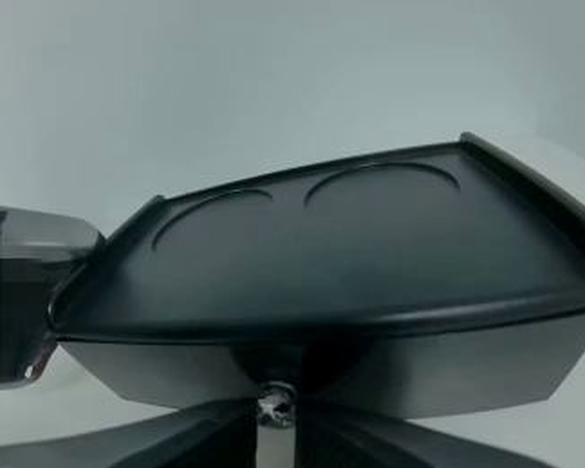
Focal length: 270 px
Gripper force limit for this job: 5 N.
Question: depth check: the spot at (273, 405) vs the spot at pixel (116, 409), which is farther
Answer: the spot at pixel (116, 409)

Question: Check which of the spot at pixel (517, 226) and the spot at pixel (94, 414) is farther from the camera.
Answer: the spot at pixel (94, 414)

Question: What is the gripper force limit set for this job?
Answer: The gripper force limit is 5 N.

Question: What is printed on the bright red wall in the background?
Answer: The wall is pale grey, not red.

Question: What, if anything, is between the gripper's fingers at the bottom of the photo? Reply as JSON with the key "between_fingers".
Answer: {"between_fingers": "a small shiny metallic piece"}

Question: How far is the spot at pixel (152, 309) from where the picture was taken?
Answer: 9.9 cm

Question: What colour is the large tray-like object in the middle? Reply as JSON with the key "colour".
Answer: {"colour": "black"}

